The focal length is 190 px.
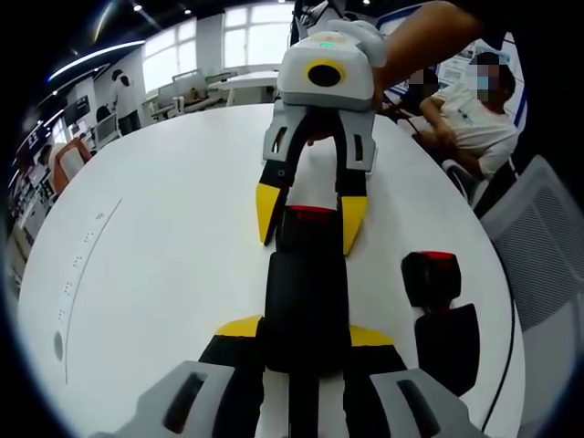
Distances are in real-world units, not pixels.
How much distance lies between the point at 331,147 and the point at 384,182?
0.358 ft

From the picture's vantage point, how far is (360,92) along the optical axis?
119 millimetres

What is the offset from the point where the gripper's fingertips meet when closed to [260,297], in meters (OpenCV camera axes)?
(-0.032, -0.015, 0.013)

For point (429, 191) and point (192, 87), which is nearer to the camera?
point (429, 191)

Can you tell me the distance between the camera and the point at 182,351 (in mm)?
95

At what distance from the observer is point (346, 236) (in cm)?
15.3

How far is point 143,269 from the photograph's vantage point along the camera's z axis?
0.423 ft

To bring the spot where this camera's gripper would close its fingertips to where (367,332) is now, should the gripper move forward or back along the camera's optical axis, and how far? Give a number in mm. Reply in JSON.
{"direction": "back", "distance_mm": 25}

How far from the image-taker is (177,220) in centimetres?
16.8

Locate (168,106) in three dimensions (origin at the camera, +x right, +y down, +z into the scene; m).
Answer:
(-2.177, -2.121, 2.066)

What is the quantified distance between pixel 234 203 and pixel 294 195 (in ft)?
0.207

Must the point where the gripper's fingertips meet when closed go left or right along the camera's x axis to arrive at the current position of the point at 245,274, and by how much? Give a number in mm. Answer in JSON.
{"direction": "left", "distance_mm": 45}

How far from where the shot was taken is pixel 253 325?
0.094 meters

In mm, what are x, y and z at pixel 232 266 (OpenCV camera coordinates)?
(-54, 24, 142)

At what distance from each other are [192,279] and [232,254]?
0.039 meters

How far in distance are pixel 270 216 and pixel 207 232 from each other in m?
0.062

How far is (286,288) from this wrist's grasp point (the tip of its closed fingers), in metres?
0.033

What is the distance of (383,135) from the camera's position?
36.8cm

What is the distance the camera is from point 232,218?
17.4 centimetres

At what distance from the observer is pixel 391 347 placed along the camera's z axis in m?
0.075

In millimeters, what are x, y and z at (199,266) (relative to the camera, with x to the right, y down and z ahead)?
(-82, 25, 139)

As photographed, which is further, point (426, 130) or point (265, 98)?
point (265, 98)

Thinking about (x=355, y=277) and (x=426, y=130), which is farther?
(x=426, y=130)

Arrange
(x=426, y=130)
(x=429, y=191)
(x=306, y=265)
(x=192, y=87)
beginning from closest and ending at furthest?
(x=306, y=265)
(x=429, y=191)
(x=426, y=130)
(x=192, y=87)

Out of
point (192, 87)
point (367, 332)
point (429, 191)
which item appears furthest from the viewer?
point (192, 87)

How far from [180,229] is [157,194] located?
86mm

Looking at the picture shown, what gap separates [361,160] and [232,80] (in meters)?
2.247
